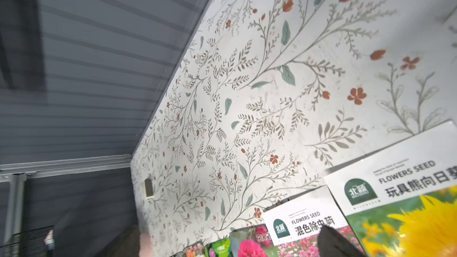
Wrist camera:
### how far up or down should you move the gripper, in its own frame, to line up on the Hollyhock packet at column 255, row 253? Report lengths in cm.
21.1 cm down

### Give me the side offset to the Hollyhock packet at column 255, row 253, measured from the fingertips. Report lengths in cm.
3.7 cm to the right

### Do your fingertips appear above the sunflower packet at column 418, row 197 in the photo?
no

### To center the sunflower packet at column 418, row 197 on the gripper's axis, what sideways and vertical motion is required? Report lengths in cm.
16.2 cm to the right and 3.1 cm down

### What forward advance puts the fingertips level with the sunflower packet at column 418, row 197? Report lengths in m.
0.059 m

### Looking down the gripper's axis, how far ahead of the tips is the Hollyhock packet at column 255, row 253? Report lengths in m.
0.124 m

